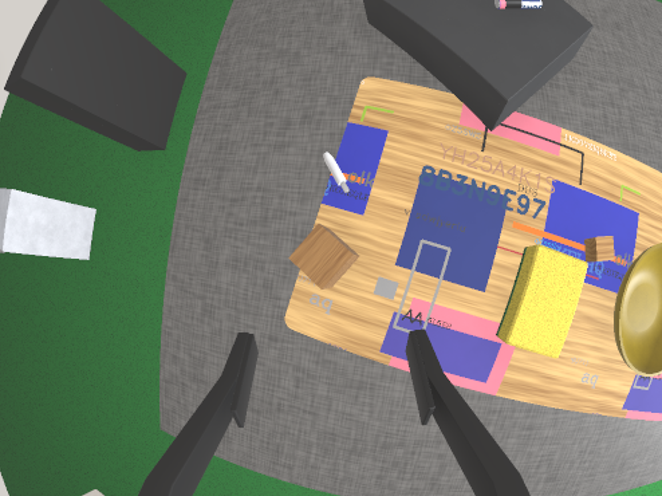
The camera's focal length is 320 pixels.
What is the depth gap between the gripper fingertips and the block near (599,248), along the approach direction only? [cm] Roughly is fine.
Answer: 10 cm
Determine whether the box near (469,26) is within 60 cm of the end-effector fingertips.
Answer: yes
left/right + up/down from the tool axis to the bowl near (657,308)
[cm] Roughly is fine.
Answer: right by 36 cm, then down by 8 cm
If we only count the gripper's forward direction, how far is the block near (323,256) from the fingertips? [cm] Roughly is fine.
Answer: 14 cm
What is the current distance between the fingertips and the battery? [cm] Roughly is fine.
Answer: 34 cm
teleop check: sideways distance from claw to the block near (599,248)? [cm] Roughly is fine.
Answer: right by 26 cm
